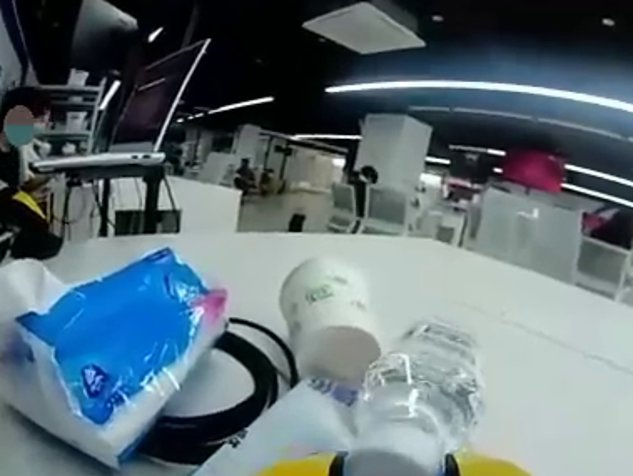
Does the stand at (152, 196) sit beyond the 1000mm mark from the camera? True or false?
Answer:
False
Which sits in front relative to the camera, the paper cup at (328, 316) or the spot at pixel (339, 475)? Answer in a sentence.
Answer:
That would be the spot at pixel (339, 475).
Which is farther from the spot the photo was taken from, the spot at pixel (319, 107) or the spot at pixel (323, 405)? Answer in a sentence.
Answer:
That's the spot at pixel (319, 107).
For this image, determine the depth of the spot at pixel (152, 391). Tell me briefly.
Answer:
About 142mm.
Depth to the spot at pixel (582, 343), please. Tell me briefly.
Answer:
Roughly 363mm.
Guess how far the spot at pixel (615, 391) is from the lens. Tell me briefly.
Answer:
232mm.
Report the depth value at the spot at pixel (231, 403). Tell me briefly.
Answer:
Depth: 190mm.
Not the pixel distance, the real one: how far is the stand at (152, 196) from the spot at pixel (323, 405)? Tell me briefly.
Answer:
Roughly 776mm in a straight line.
